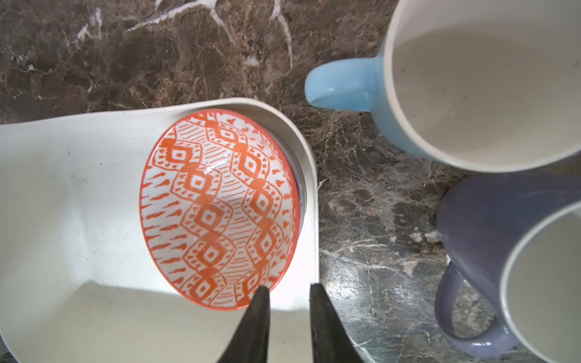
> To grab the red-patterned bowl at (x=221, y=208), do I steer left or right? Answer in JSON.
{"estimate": "left"}
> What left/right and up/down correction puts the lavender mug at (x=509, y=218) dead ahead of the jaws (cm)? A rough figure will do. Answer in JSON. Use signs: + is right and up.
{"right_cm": 11, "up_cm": 2}
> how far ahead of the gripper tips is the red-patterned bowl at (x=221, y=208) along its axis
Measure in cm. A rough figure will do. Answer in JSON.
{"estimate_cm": 8}
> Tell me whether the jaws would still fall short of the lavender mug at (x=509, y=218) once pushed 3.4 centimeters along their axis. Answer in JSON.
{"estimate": false}
